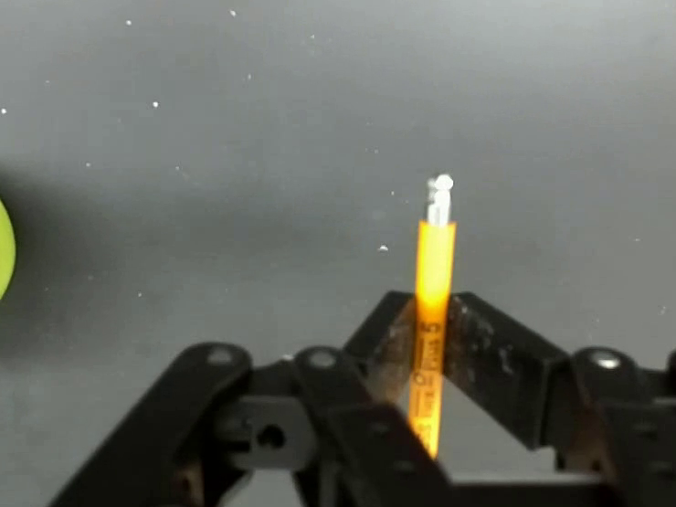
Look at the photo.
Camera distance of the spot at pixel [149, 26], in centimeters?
25.0 cm
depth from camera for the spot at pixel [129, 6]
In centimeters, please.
24.6 cm
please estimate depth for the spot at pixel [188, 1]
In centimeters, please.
24.9 cm
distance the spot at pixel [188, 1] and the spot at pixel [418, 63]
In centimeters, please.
9.5 cm
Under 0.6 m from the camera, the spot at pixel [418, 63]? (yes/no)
yes
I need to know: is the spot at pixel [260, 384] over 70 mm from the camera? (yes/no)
yes
